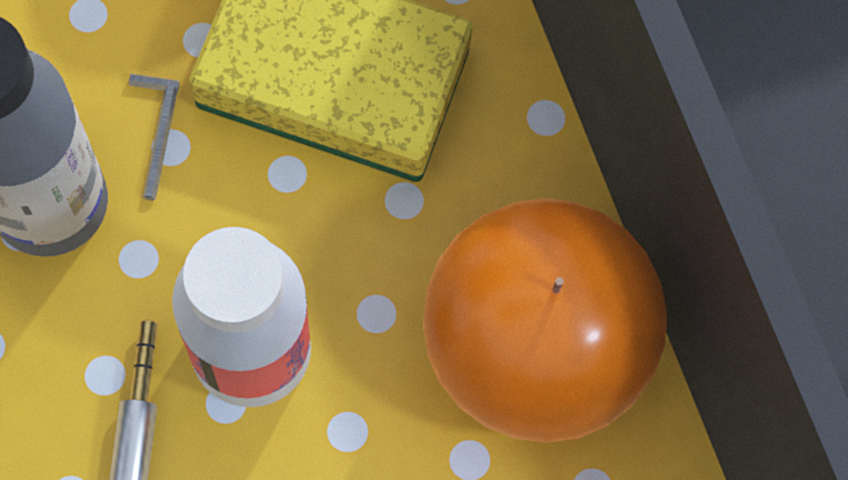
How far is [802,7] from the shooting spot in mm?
679

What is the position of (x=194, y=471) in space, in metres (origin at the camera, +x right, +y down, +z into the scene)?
(-0.080, 0.080, 0.622)

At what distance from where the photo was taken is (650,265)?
23.34 inches

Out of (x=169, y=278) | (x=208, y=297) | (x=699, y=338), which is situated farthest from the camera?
(x=169, y=278)

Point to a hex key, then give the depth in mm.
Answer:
[162,127], 655 mm

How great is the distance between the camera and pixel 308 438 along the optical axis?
62.7 centimetres

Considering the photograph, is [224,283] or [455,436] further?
[455,436]

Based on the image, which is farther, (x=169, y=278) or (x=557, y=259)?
(x=169, y=278)

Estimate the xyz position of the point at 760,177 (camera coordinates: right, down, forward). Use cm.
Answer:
(12.3, -2.3, 65.8)

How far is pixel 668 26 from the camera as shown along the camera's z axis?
0.547 meters

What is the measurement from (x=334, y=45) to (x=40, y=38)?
114mm

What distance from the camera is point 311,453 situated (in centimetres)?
62.6

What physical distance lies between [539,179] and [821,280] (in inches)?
4.25

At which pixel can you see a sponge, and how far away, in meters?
(336,75), 0.640 meters

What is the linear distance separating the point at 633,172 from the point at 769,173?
70 millimetres

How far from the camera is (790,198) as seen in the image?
0.656 m

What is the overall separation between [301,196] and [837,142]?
0.199 metres

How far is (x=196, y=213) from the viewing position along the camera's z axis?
650 millimetres

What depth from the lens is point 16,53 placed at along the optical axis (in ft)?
1.726
